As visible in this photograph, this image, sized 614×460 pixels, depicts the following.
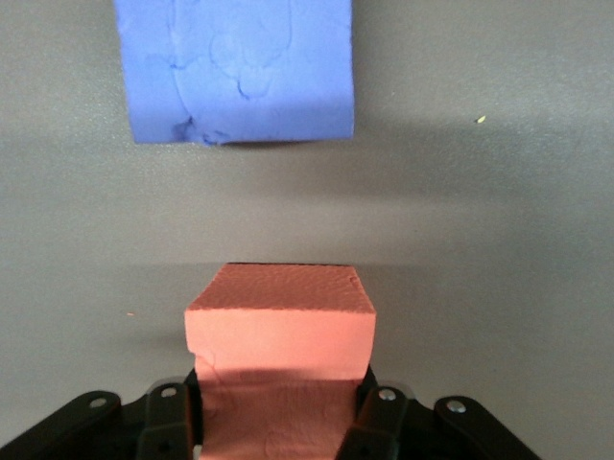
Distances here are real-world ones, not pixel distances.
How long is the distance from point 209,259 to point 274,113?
0.094m

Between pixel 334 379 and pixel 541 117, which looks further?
pixel 541 117

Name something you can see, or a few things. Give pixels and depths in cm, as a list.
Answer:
- block (280,334): 11.9 cm
- purple-blue cube (232,66): 9.7 cm

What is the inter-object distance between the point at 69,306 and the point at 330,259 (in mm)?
131

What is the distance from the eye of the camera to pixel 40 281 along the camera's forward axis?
17.9 centimetres

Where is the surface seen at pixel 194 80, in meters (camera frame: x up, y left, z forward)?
(0.041, 0.031, 0.098)

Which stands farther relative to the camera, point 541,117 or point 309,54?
point 541,117

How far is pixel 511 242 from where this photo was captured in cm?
17.1

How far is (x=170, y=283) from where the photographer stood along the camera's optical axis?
0.584ft

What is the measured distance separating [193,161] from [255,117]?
7.2 cm

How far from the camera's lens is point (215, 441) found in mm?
127

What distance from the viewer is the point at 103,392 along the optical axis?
0.113 m

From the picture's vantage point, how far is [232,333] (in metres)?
0.117

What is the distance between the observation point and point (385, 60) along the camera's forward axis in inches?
5.97

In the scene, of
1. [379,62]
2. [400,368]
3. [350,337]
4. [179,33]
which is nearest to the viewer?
[179,33]

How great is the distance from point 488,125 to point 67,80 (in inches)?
7.06

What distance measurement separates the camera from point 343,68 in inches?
3.85

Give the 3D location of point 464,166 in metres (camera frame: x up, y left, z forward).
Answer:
(0.030, -0.068, 0.162)
